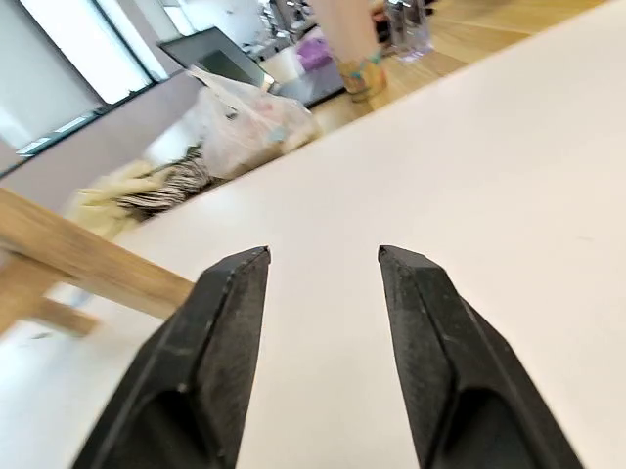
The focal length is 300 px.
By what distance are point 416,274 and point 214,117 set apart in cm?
45.7

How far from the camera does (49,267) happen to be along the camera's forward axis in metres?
0.153

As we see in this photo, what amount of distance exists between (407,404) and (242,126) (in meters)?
0.443

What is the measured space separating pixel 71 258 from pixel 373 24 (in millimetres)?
485

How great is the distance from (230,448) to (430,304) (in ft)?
0.178

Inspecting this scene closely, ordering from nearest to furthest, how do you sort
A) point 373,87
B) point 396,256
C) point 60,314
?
point 396,256
point 60,314
point 373,87

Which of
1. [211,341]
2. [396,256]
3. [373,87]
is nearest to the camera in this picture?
[211,341]

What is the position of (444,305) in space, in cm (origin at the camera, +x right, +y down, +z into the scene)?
(2.6, 1.3, 6.3)

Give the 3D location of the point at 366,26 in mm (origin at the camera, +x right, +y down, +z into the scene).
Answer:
(66, -312, 428)

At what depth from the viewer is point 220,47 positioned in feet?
2.506

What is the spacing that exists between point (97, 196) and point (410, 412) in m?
0.577

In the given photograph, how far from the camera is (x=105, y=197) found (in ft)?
1.584

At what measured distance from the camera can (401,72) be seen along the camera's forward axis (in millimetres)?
499

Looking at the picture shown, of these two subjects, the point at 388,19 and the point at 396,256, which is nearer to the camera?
the point at 396,256

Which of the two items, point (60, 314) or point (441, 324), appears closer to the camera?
point (441, 324)

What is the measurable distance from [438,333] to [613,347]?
0.349 ft

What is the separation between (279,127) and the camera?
44.7 centimetres

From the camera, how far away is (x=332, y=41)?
0.435 m

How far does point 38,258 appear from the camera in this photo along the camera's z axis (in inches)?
5.64

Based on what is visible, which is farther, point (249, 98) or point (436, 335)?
point (249, 98)

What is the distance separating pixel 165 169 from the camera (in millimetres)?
546

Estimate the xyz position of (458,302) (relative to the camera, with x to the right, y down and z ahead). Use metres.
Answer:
(0.030, 0.013, 0.064)

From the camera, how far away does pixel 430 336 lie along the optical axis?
0.060m
